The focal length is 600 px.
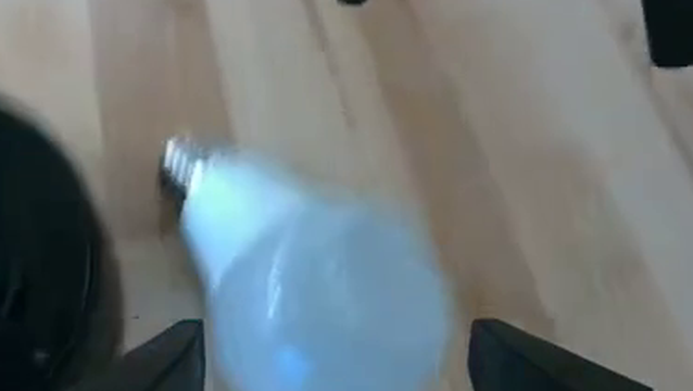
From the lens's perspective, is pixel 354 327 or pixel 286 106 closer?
pixel 354 327

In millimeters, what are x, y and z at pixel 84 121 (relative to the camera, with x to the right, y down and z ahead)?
(-88, -25, 195)

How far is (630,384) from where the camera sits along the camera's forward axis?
3.16 inches

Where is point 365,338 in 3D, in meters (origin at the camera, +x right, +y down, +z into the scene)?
(0.004, 0.029, 0.123)

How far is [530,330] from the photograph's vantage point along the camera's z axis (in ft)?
0.620

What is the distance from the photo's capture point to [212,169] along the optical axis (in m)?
0.154

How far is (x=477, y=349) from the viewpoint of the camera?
0.106m

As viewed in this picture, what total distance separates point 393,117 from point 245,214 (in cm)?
10.1

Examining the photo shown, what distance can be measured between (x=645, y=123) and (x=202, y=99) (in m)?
0.170

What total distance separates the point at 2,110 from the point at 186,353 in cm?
10.5

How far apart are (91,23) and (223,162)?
0.103 metres

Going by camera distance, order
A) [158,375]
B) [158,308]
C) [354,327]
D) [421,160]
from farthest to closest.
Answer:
1. [421,160]
2. [158,308]
3. [354,327]
4. [158,375]

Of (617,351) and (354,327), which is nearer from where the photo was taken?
(354,327)

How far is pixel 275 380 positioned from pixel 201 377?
0.022 meters

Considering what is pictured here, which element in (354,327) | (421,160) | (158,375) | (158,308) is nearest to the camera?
(158,375)

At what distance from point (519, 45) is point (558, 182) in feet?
0.214

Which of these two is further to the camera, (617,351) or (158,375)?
(617,351)

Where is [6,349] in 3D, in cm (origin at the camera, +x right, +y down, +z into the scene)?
(-7.4, 3.3, 12.2)

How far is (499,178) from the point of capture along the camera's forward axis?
21.8 cm

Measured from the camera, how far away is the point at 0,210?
0.449 ft

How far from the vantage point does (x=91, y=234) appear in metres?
0.141

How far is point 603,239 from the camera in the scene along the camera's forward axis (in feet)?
0.699

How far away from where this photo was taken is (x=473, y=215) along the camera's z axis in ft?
0.680
